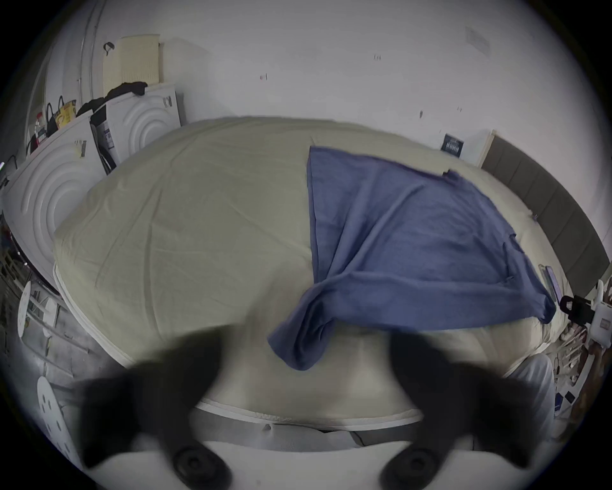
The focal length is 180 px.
Q: Between point column 325, row 222 and point column 312, row 360, which is at greater depth? Return JSON.
A: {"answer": "point column 325, row 222"}
Q: How far away does point column 303, row 207 sit from the point where this was shot? [centimetres] Return JSON.
A: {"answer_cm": 27.1}
Q: How much distance separates the camera from point column 171, row 305? [centimetres] Return JSON.
A: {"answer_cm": 15.2}
Q: Which has more distance from the camera: point column 403, row 243 or point column 351, row 303? Return JSON.
A: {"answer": "point column 403, row 243"}
Q: Give the depth of point column 302, row 384 relative to the camera. [centimetres] Return JSON.
A: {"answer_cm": 12.2}
Q: Measure the straight-line distance from point column 325, row 222 to point column 312, row 360. [centimetres] Return JSON.
A: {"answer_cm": 17.2}
